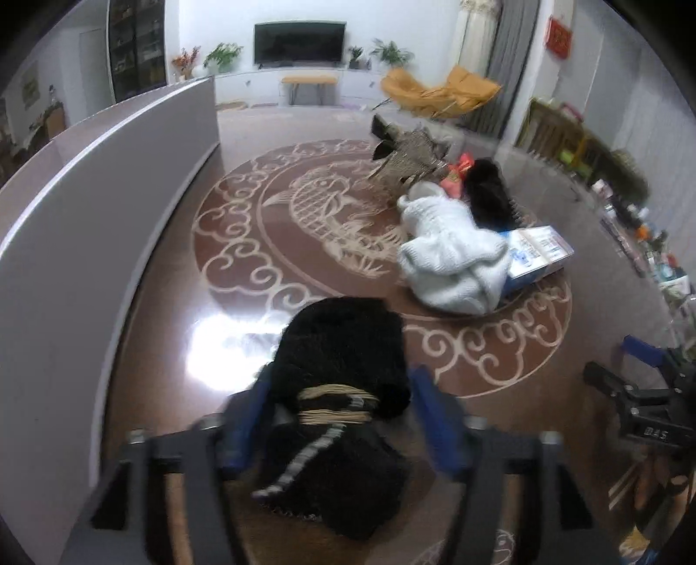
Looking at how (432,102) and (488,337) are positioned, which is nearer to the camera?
(488,337)

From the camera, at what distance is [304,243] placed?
18.2 cm

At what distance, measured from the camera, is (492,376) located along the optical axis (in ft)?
0.445

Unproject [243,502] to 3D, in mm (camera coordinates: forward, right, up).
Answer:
(89, -43, -89)

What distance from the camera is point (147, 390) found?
0.111 metres

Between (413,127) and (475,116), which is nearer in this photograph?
(413,127)

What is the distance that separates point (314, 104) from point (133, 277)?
2670 mm

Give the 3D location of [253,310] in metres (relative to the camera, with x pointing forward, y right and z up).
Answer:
(0.147, -0.049, -0.005)

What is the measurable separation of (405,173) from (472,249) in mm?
91

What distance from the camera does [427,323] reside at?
0.504 ft

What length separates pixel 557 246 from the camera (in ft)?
0.616

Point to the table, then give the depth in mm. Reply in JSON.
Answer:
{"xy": [173, 347], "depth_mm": 128}

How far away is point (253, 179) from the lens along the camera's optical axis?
23.2cm

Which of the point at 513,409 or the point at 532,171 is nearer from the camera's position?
the point at 513,409

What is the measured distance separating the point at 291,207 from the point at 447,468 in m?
0.204

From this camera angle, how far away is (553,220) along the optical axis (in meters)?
0.271

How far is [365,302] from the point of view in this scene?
118 millimetres

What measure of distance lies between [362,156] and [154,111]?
229 millimetres
